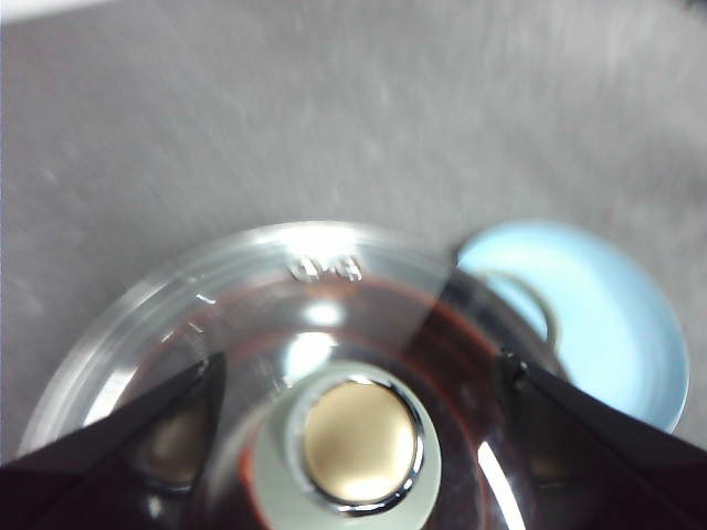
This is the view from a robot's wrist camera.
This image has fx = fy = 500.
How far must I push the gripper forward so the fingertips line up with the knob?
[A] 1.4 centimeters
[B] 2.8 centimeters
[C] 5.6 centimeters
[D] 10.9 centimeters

A

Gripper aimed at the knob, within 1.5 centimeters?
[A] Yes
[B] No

B

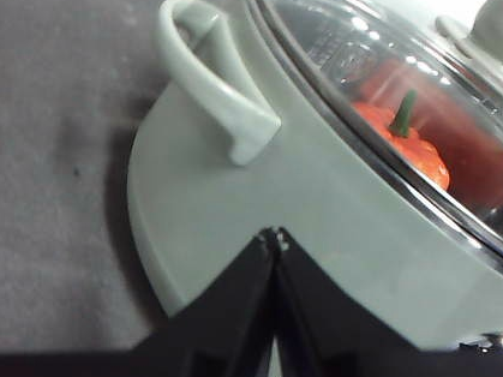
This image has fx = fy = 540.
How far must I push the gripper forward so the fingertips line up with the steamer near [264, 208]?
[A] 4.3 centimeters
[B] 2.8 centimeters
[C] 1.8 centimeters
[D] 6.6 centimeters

D

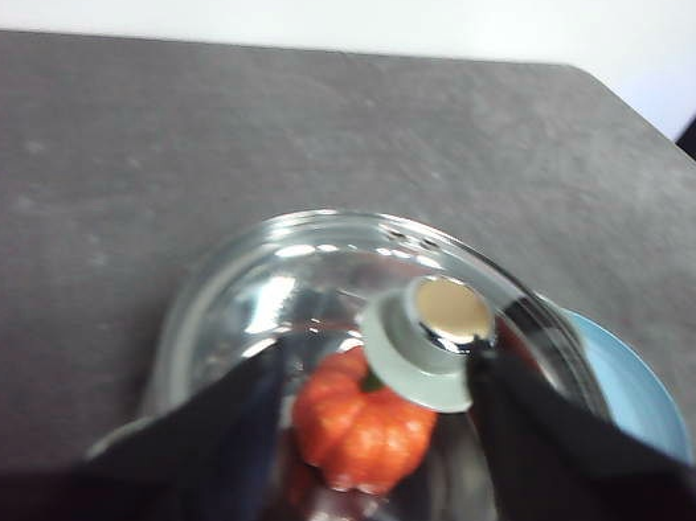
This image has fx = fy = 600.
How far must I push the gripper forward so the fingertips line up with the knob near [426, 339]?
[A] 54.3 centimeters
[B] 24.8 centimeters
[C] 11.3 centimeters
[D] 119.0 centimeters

C

